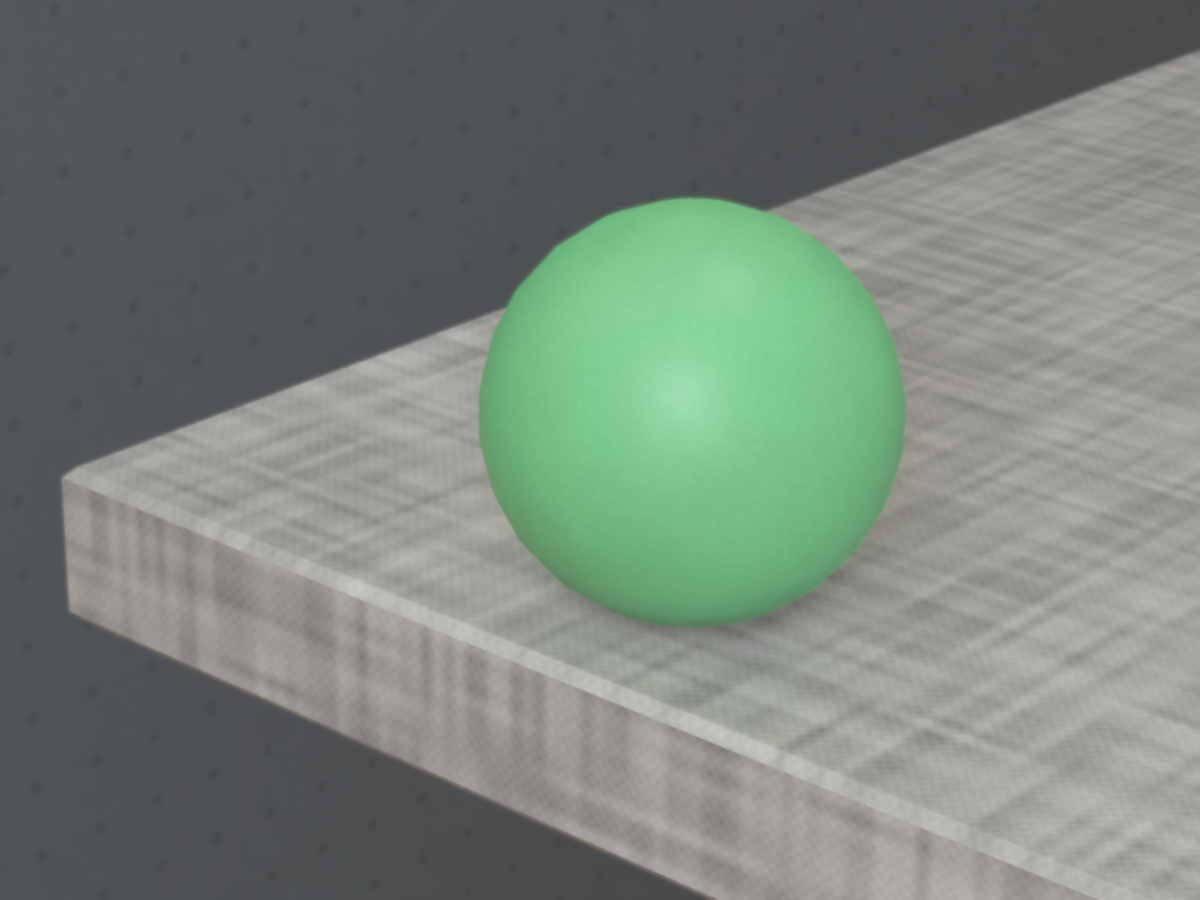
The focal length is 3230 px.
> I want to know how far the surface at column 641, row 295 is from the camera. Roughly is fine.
approximately 48 cm
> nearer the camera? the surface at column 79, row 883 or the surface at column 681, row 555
the surface at column 681, row 555
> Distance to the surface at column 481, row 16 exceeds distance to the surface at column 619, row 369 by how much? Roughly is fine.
approximately 56 cm
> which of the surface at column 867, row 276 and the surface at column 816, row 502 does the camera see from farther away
the surface at column 867, row 276
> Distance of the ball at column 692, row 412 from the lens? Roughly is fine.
approximately 47 cm
